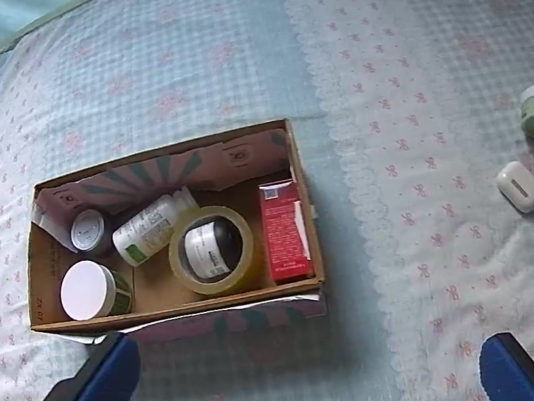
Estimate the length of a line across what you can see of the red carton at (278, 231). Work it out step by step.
Real size ≈ 4.3 cm
Endpoints: (263, 234), (305, 227)
Size in pixels = √((305 - 263)² + (234 - 227)²) = 43 px
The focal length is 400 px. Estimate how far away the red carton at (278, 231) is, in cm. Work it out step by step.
Distance from the camera = focal length × real size / size in pixels = 400 × 4.3 / 43 = 40.0 cm
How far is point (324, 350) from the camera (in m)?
0.399
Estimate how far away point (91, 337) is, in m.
0.343
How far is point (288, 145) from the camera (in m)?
0.386
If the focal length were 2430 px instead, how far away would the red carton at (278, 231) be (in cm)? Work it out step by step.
Distance from the camera = focal length × real size / size in pixels = 2430 × 4.3 / 43 = 243.0 cm
